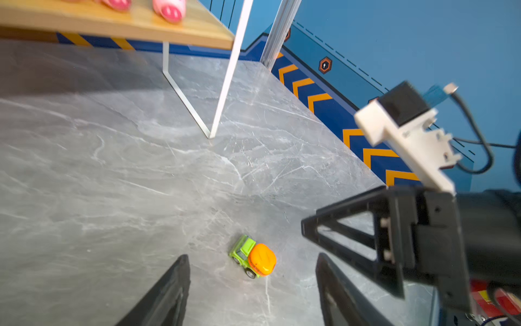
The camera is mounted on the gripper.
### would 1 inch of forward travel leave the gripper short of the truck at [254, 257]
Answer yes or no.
Yes.

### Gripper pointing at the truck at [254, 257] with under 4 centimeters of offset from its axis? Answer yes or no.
No.

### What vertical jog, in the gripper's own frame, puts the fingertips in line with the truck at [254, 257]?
Down: 9.7 centimeters.

